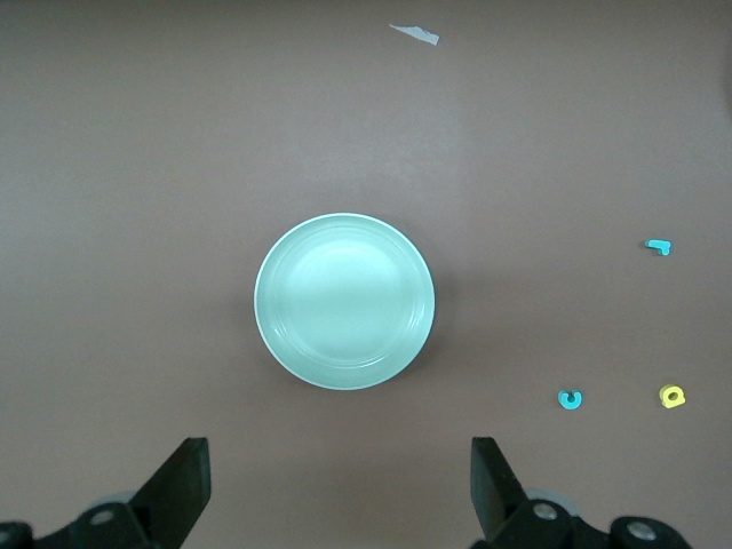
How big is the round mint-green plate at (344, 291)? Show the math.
Physical size ~ 19.8 cm
Edges: (254, 301), (434, 301)
Apparent size = 434 - 254 = 180 px
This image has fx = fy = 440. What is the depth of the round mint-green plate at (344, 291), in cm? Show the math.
Depth = focal length * physical size / apparent size = 440 * 19.8 / 180 = 48.4 cm
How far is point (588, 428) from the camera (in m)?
0.533
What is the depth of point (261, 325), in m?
0.491
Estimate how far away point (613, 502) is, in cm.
54.6
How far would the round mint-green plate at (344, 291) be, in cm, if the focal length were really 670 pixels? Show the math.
Depth = focal length * physical size / apparent size = 670 * 19.8 / 180 = 73.7 cm
